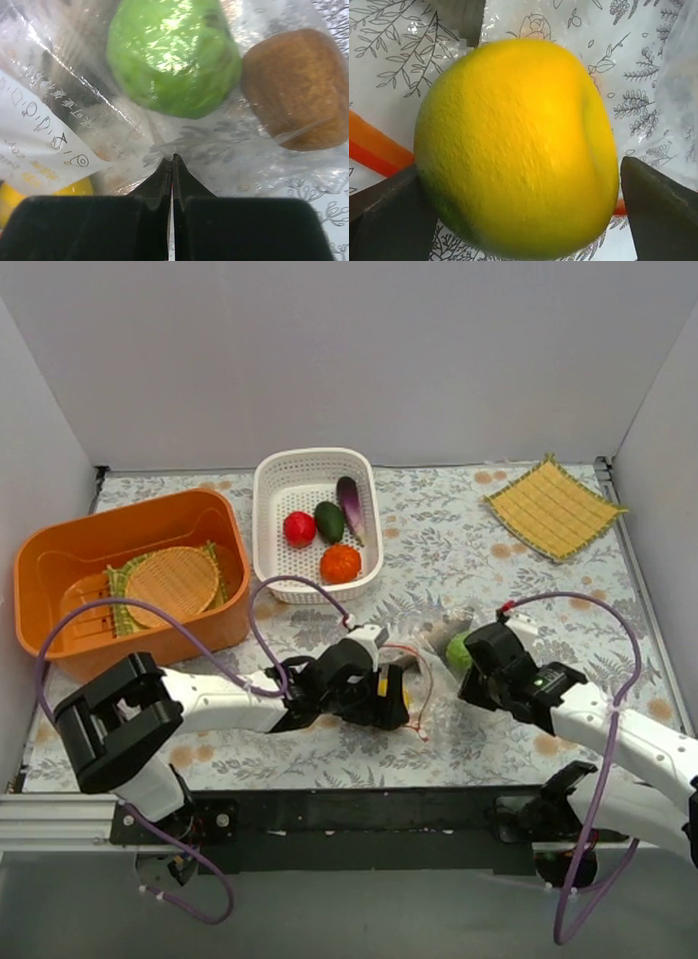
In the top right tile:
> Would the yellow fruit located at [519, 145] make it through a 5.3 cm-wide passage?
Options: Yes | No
No
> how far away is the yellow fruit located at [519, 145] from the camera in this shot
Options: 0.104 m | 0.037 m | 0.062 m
0.104 m
